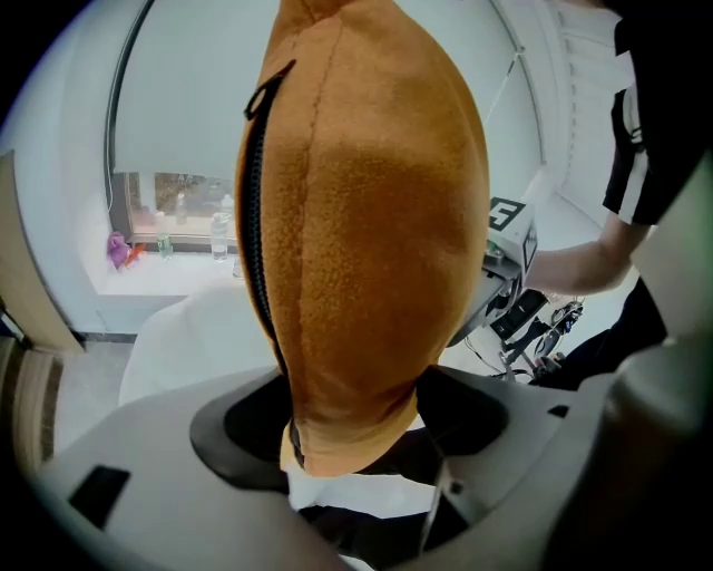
camera range to pixel 325,395 - 3.3 in
farther item, pixel 347,332 vs pixel 502,213 - Pixel 502,213
pixel 332,366 distance to camera - 3.0 in
pixel 228,322 depth value - 18.5 in
farther from viewpoint pixel 490,229 vs pixel 374,264 - Pixel 490,229
pixel 325,395 to pixel 490,229 dist - 8.6 in
